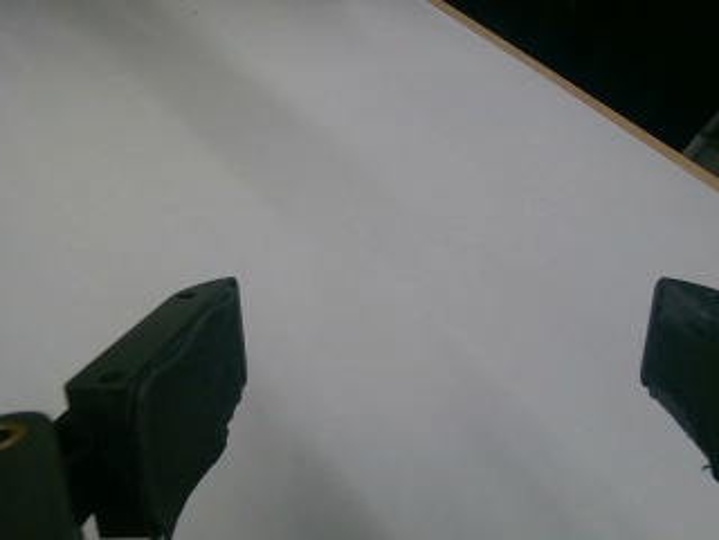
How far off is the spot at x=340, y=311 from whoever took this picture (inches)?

about 7.0 inches

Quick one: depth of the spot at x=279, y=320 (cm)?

about 16.8 centimeters

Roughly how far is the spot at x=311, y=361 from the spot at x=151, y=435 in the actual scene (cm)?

about 9.7 centimeters

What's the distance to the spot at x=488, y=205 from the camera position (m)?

about 0.251 meters

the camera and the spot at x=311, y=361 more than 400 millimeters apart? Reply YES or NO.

NO

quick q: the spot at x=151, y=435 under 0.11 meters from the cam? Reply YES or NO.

YES

